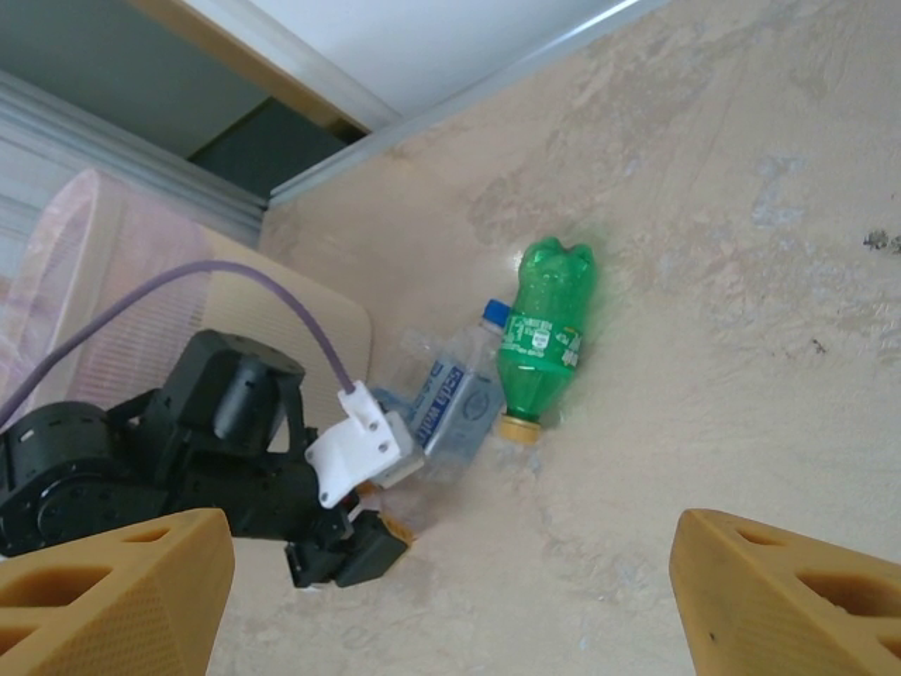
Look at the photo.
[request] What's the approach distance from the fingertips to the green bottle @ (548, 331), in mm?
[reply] 300
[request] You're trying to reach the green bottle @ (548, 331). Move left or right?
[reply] right
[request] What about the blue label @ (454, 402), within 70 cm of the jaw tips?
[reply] Yes
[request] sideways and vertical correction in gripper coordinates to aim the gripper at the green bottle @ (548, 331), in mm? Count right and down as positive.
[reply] 70, 111
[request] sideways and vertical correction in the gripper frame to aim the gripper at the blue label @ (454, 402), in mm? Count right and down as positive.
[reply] 1, 179
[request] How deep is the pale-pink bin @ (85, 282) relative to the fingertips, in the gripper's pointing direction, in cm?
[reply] 29.0
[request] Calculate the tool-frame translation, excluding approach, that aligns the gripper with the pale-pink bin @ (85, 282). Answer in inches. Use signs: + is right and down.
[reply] -10.2, 2.7
